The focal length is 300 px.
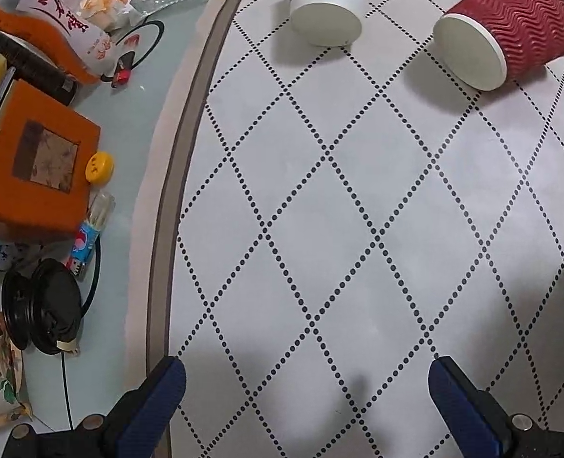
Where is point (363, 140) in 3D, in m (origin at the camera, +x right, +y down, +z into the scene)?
(0.051, -0.059, 0.185)

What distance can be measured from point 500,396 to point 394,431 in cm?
7.3

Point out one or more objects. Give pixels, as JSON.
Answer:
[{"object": "red ribbed cup", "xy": [508, 27]}, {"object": "orange box", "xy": [34, 163]}, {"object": "black cable reel", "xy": [43, 314]}]

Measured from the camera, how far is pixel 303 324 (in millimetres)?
170

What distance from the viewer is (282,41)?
0.727 ft

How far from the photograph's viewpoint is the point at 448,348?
0.14 m

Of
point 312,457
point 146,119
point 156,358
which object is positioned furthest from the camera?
point 146,119

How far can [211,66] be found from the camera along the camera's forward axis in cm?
23.3

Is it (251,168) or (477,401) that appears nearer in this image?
(477,401)

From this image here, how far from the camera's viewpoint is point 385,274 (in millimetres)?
164

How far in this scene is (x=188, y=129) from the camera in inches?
8.74

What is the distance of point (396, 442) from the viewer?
0.14 m

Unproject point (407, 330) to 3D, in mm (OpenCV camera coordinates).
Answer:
(72, 57, 154)

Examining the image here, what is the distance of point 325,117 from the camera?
7.68 inches

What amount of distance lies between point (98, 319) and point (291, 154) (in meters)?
0.21

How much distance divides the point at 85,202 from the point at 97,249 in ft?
0.16

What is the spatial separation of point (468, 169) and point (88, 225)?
299mm

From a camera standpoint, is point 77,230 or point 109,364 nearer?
point 109,364
